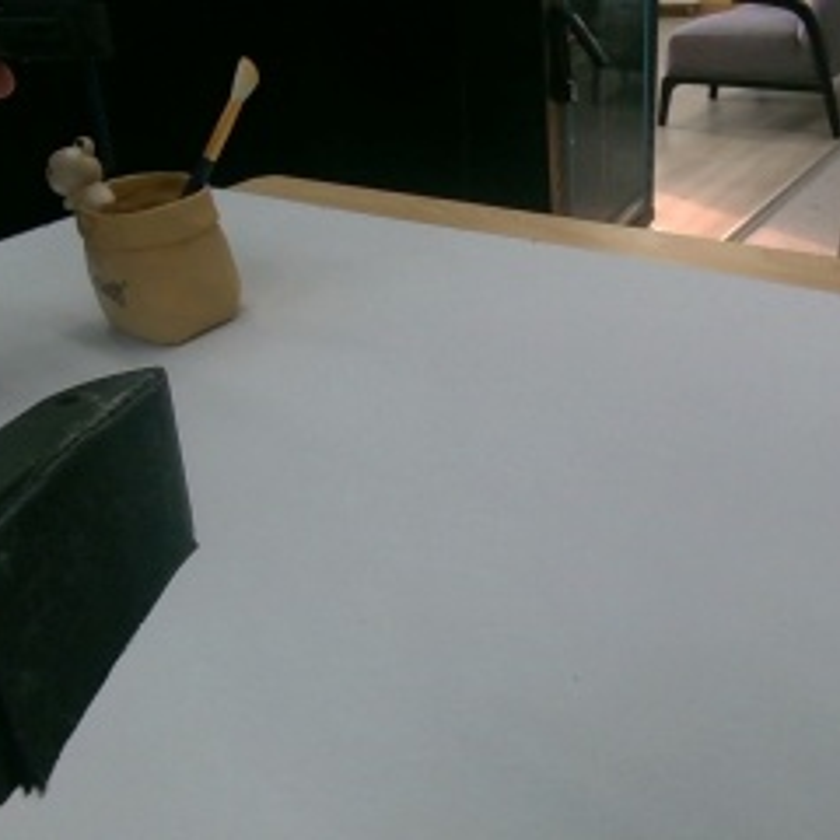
What's the minimum gripper opening that fits around the cup?

Around 7.5 cm.

Tell me the distance between the cup located at [159, 253] and the brush located at [246, 78].

Around 10.2 cm.

